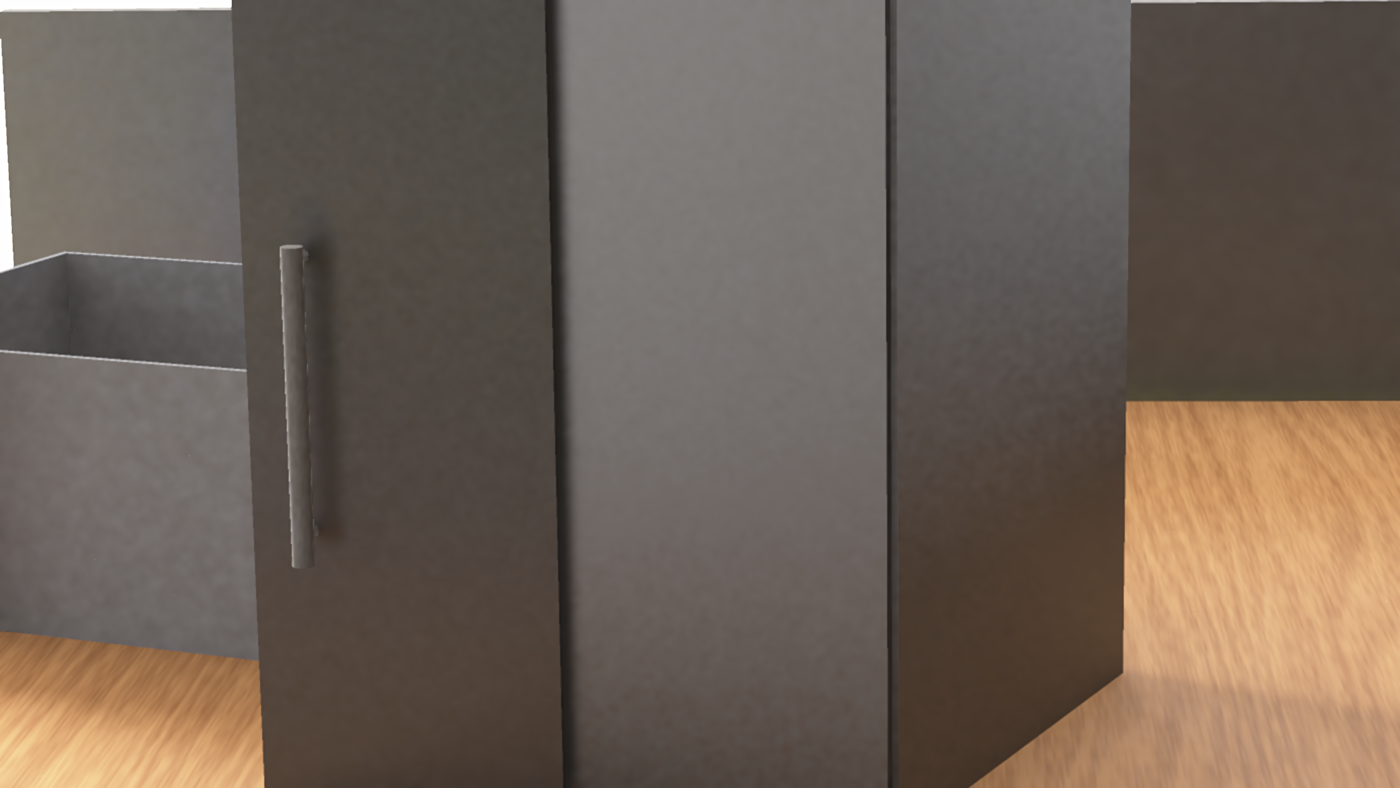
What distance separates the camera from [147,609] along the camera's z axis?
6.819 feet

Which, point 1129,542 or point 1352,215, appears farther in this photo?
point 1352,215

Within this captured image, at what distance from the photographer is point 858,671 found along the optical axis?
172.7 cm

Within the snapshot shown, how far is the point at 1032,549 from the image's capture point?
186.7cm

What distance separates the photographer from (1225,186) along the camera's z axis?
106.03 inches

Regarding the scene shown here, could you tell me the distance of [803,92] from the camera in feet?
5.509

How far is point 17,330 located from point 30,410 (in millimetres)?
287

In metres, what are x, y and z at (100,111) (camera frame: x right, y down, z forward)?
(-0.458, -0.216, 2.733)

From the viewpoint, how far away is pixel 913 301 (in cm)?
170.1

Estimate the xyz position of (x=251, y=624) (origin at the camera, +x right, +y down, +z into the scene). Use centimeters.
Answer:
(-25.8, 13.2, 205.2)

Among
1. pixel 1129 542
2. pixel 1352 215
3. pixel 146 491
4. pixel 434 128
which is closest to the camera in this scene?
pixel 434 128

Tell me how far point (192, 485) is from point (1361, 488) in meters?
0.826

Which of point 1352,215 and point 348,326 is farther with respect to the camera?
point 1352,215

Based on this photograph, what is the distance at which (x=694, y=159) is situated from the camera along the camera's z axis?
171.3cm

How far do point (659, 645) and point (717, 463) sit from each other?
10.2cm

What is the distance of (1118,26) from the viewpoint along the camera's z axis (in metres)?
1.914

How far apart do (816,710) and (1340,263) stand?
107.9 centimetres

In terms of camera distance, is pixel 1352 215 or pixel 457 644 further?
pixel 1352 215

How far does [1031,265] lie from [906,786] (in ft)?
0.921

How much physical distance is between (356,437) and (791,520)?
223mm

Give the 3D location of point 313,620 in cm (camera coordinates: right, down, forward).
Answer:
(-19.4, 11.4, 179.4)

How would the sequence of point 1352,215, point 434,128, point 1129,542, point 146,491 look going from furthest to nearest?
point 1352,215 → point 1129,542 → point 146,491 → point 434,128

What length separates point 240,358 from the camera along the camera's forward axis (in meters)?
2.368
